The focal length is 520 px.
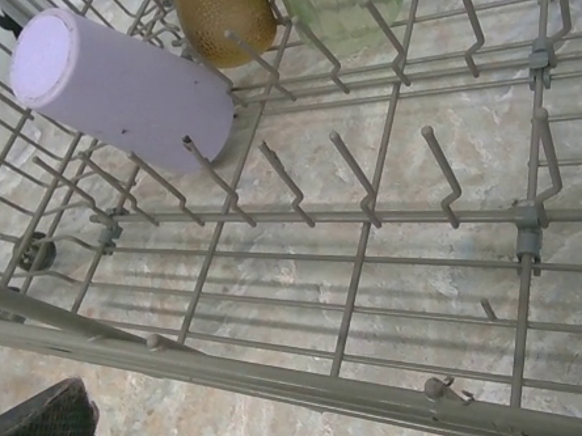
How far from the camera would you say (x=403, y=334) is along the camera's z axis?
28.6 cm

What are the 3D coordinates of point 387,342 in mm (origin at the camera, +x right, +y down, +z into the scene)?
(55, 71, 288)

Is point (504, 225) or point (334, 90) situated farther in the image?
point (334, 90)

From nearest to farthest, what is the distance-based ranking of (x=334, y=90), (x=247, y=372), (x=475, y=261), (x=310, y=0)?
(x=247, y=372)
(x=475, y=261)
(x=310, y=0)
(x=334, y=90)

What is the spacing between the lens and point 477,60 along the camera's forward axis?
13.94 inches

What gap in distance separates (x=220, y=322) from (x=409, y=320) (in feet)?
0.437

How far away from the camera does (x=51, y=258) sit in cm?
46.9

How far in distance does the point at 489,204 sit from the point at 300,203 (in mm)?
133

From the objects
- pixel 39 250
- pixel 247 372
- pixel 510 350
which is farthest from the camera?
pixel 39 250

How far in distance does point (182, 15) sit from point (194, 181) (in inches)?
5.16

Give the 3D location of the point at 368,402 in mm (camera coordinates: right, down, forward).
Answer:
(20, 46, 126)

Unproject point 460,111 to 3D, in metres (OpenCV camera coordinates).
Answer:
(0.116, -0.072, 0.341)

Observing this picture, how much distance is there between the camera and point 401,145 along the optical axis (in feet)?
1.153

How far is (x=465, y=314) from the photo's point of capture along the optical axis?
0.899 feet

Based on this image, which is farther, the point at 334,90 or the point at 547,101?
the point at 334,90

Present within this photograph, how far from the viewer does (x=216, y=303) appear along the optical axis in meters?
0.364

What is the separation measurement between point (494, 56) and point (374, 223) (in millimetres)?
150

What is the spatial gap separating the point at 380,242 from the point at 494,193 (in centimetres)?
7.6

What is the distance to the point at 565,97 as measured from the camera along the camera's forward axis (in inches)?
12.06

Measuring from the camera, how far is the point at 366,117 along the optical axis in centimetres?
38.1

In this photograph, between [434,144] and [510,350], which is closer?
[510,350]

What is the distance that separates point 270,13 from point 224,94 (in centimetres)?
7.4

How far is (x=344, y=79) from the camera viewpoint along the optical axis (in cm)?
41.1
